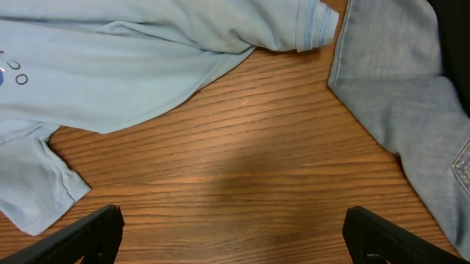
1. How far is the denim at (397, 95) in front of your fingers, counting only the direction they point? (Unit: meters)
0.171
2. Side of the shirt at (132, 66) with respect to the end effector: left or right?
left
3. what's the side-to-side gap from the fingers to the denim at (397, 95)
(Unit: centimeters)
17.2 to the right
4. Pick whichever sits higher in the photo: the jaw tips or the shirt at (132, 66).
the shirt at (132, 66)
